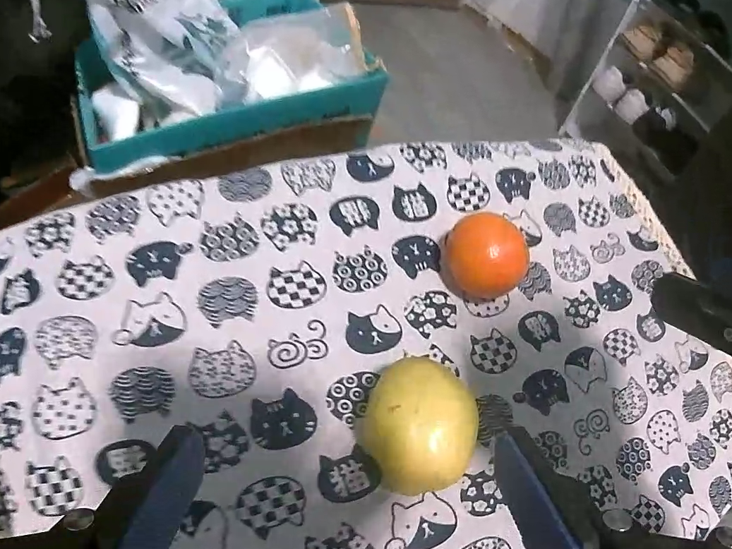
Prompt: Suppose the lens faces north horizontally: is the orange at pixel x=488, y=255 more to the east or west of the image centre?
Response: east

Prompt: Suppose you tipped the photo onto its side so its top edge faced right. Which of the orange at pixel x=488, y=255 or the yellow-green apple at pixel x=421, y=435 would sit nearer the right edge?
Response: the orange

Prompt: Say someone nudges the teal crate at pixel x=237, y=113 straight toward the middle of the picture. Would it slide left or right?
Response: right

